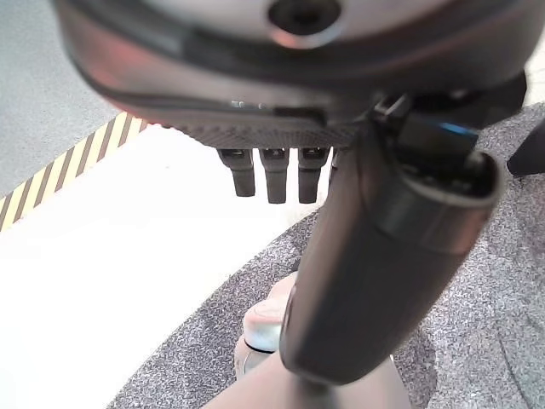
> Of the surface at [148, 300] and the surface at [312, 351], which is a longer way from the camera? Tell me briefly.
It would be the surface at [148, 300].
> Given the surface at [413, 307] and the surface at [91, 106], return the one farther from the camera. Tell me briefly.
My answer is the surface at [91, 106].
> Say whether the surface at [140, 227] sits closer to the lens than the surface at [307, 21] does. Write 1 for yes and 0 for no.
0
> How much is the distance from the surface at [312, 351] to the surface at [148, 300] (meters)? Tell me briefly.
My estimate is 0.509 m.
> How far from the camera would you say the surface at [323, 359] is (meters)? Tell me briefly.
I'd estimate 0.098 m.
